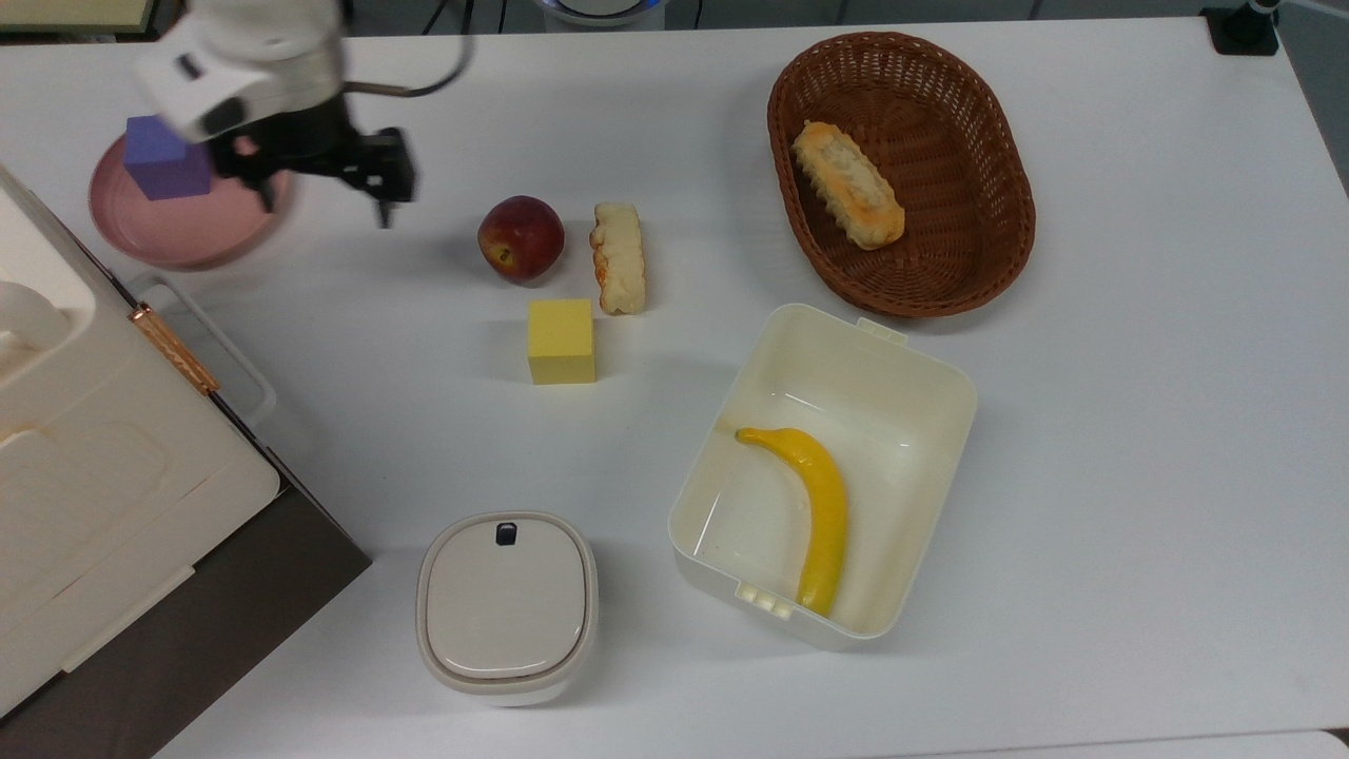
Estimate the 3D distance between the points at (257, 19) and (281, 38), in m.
0.02
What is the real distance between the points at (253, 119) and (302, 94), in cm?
5.5
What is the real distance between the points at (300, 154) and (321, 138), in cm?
2.0
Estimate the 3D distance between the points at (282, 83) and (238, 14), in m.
0.06
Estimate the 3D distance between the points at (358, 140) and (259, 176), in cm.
9.3
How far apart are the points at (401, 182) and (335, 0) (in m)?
0.16
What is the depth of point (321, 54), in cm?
59.0
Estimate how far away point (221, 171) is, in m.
0.72
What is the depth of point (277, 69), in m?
0.58
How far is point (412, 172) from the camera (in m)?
0.74
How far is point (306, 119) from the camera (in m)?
0.63
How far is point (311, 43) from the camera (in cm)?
57.9
